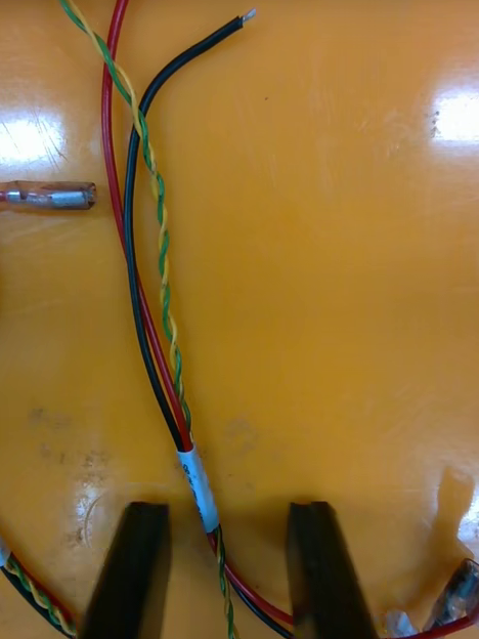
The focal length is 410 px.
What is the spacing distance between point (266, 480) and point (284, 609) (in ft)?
0.135

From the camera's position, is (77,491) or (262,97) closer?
(262,97)

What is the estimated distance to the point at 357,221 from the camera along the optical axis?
3.35 inches

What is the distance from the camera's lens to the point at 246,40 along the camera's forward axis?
3.05 inches

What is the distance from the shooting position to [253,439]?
0.097m

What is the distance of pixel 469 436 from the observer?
96 millimetres

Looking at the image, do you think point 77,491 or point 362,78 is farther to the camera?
point 77,491

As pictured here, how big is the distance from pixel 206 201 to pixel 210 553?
0.089m

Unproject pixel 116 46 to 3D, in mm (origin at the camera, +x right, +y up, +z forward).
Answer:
(-24, 54, 78)

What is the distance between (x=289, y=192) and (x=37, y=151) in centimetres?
5.3

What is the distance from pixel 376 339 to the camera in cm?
9.1

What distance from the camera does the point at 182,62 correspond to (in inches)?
3.08

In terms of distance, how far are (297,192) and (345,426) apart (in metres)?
0.055

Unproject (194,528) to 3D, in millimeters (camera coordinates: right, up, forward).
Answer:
(-12, -54, 104)

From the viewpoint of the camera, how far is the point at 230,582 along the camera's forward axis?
106 mm

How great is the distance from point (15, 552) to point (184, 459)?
0.187ft

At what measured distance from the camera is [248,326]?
91 millimetres

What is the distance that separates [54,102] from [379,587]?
13.9 cm

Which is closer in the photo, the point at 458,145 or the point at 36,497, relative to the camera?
the point at 458,145

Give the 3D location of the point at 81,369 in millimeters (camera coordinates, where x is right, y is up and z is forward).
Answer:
(-37, -12, 94)

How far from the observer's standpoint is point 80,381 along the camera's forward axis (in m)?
0.095
